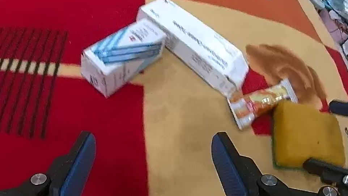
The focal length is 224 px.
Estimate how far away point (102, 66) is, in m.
0.16
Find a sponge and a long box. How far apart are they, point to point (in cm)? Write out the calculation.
Sponge: at (306, 135), depth ≈ 16.9 cm
Long box: at (192, 45), depth ≈ 20.6 cm
Offset across the image ≈ 13.6 cm
Depth offset = 20.6 − 16.9 = 3.7 cm
Total distance = √(offset across the image² + depth offset²) = √(13.6² + 3.7²) = 14.1 cm
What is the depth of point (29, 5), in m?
0.21
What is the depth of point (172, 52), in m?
0.22
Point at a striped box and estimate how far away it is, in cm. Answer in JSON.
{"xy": [119, 58], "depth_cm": 16.5}
